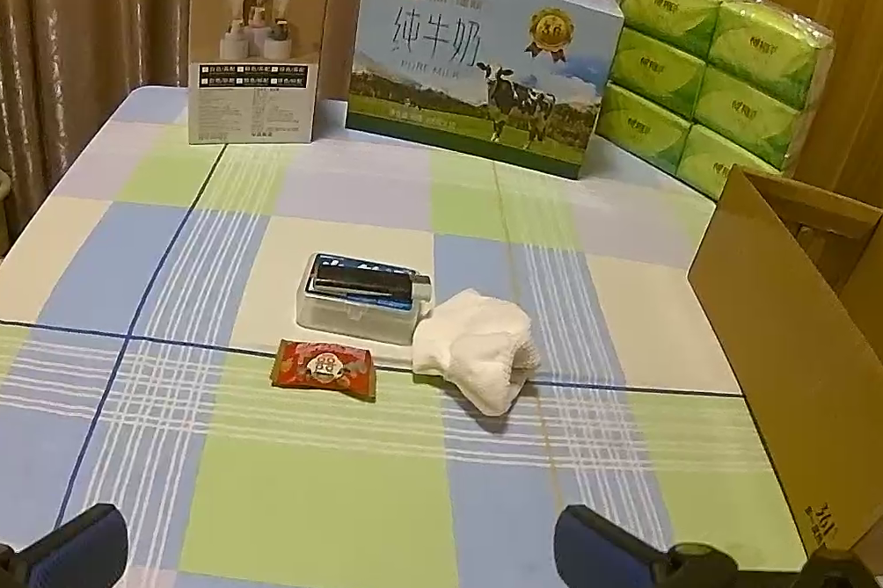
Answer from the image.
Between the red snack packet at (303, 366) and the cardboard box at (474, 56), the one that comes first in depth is the red snack packet.
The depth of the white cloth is 40.9 cm.
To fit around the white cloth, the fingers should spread 8.2 cm.
